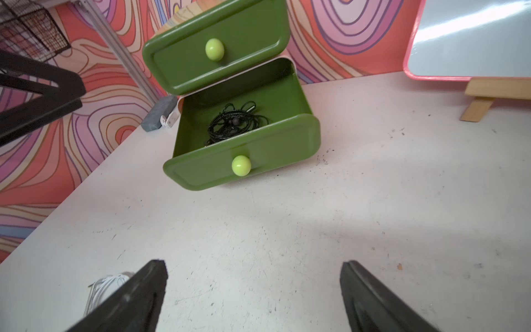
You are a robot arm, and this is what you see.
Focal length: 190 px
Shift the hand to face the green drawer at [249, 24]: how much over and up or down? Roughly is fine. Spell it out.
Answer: Zero inches left; five inches up.
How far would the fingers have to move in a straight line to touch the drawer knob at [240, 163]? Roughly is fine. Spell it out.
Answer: Six inches.
